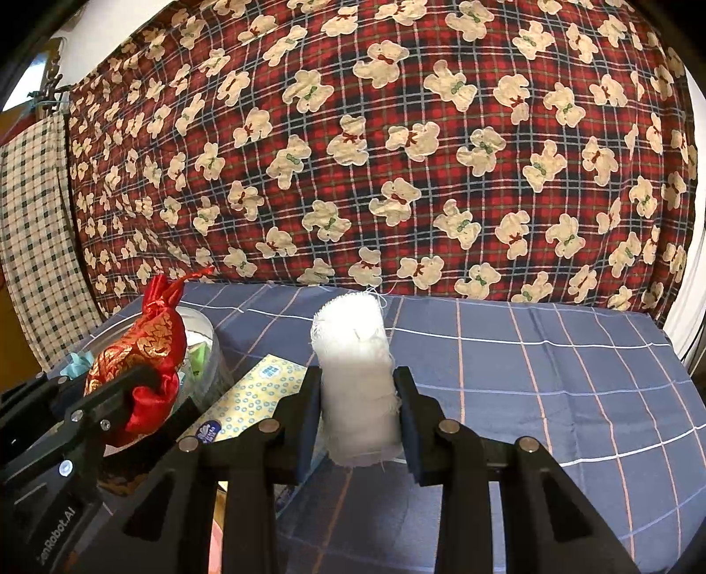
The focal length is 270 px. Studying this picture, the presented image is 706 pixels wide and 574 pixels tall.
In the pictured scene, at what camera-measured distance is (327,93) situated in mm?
287

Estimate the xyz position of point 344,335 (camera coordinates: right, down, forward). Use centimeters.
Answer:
(-0.5, 1.4, 11.8)

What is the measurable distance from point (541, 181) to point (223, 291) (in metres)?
0.592

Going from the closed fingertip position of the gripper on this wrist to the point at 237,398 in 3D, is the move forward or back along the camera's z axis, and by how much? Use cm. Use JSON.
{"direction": "forward", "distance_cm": 7.1}

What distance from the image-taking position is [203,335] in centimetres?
32.9

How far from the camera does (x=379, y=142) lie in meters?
0.322

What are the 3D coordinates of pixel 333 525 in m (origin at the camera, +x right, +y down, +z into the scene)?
(-0.017, 0.164, 0.151)

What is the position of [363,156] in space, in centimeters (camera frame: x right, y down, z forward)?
(1.0, -20.5, 33.6)

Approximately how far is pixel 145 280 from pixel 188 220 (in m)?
0.363

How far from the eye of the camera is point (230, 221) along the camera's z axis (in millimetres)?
434

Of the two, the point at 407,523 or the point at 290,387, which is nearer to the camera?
the point at 407,523

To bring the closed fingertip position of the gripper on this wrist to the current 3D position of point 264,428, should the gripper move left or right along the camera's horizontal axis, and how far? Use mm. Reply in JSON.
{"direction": "left", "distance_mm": 30}

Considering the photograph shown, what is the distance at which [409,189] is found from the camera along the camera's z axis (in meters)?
0.352

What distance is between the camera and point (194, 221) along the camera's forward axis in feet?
1.472

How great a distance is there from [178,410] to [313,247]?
326mm

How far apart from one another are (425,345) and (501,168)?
0.271m

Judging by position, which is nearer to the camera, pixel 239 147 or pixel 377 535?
pixel 377 535

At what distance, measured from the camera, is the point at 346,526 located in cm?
15.0

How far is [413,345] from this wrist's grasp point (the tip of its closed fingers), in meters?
0.214

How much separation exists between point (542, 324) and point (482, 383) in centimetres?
17.3

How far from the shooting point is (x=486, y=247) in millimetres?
376

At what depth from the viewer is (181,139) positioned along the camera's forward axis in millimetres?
356

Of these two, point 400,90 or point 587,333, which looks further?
point 587,333

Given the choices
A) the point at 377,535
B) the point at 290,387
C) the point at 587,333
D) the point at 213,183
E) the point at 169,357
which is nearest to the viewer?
the point at 169,357

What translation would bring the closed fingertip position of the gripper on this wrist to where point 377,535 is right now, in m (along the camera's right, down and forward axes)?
(0.014, 0.130, 0.013)

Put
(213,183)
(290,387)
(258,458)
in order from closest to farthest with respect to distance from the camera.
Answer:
(258,458)
(290,387)
(213,183)

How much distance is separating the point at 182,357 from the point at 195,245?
18.35 inches
